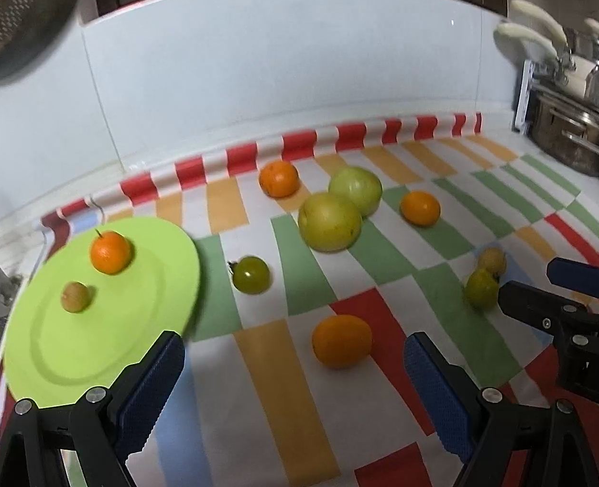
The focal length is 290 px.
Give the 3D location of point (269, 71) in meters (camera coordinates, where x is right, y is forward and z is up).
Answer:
(-0.036, 0.314, 0.210)

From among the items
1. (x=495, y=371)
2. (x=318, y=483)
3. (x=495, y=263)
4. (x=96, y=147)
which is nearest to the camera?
(x=318, y=483)

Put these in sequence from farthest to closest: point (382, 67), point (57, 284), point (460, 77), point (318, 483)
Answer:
point (460, 77)
point (382, 67)
point (57, 284)
point (318, 483)

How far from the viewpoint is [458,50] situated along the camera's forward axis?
0.355m

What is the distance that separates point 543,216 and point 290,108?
34.5 cm

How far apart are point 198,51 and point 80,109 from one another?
0.159m

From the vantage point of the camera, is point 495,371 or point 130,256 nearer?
point 495,371

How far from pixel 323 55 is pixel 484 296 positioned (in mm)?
327

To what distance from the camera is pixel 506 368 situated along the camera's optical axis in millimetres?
146

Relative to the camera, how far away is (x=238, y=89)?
1.037 ft

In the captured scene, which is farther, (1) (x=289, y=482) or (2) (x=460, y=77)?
(2) (x=460, y=77)

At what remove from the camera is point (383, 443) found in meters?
0.127

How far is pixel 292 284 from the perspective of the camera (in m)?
0.220

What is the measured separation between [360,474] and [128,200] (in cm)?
37.4

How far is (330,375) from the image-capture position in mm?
162

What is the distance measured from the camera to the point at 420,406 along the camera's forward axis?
0.140 meters

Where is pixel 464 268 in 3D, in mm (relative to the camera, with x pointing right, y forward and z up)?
(137, 217, -19)

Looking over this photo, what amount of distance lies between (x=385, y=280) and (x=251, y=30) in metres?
0.307

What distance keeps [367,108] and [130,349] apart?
403 mm

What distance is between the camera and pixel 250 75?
310 mm

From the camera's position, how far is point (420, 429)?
0.130 m

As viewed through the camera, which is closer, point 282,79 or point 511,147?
point 282,79

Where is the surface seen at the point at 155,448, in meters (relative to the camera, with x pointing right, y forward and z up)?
(-0.085, 0.127, -0.121)
